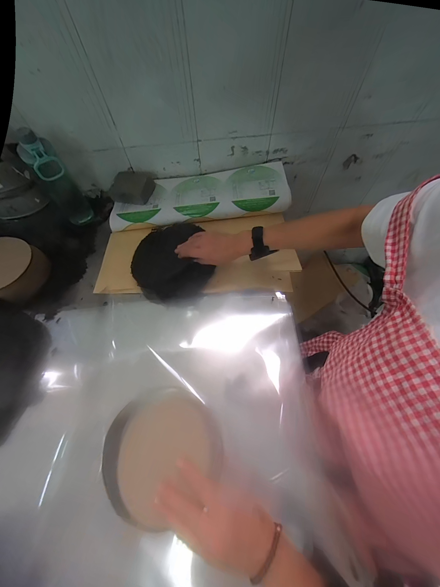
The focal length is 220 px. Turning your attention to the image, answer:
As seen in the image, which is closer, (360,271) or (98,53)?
(98,53)

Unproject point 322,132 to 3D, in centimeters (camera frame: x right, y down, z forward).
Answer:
(28.4, -44.6, 61.3)

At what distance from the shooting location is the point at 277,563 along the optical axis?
0.24m

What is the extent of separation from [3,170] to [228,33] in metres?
0.51

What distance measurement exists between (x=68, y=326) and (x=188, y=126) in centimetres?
56.7

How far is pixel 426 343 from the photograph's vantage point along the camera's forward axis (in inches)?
7.94

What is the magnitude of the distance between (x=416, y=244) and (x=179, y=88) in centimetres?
55.6

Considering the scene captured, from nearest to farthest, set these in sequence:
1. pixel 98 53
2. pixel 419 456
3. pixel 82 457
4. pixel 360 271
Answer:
pixel 419 456 → pixel 82 457 → pixel 98 53 → pixel 360 271

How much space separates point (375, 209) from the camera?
30.8 cm

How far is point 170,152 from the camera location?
2.029 feet

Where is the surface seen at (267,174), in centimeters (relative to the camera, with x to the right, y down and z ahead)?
(13.0, -33.2, 61.7)

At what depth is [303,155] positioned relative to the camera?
668mm

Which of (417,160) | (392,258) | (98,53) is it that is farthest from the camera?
(417,160)

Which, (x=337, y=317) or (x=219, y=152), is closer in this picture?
(x=219, y=152)

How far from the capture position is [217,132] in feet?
1.91

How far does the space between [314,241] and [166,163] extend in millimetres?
493

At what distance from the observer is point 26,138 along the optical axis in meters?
0.46

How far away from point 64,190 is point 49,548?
0.71 m

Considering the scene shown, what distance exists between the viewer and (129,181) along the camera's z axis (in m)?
0.63

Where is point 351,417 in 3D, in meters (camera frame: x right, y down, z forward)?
(0.141, 0.134, 0.240)

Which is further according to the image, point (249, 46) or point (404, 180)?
point (404, 180)

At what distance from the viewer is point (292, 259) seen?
565 mm

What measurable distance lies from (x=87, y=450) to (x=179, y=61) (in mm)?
768
